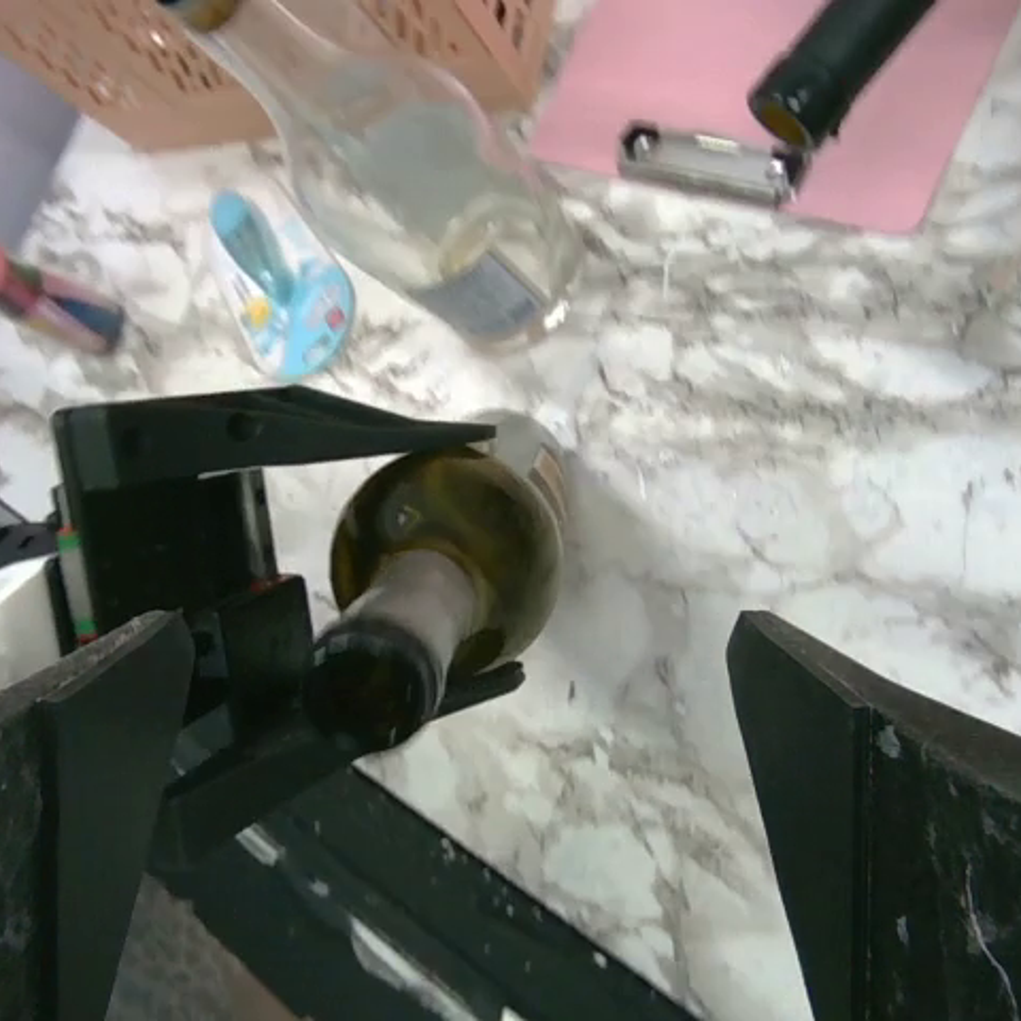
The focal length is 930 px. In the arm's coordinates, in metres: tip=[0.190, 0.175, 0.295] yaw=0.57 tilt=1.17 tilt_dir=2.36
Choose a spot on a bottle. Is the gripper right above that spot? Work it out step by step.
Bottle: pixel (430, 201)
Where the gripper would land: (790, 701)
Error right in the image: about -0.109 m
Error up in the image: about 0.206 m
Image right, in the arm's axes = (cos(yaw), sin(yaw)) = (cos(0.57), sin(0.57)) = (0.842, 0.540)
Image up, in the arm's axes = (-sin(yaw), cos(yaw)) = (-0.540, 0.842)
Move = error right * image right + error up * image up = -0.109 * (0.842, 0.540) + 0.206 * (-0.540, 0.842) = (-0.203, 0.115) m
Goal = tip + move = (0.190, 0.175) + (-0.203, 0.115) = (-0.013, 0.290) m
Distance to move = sqrt((-0.203)^2 + 0.115^2) = 0.233 m
Lined up (within 0.02 m)? 0.233 >= 0.02, so no
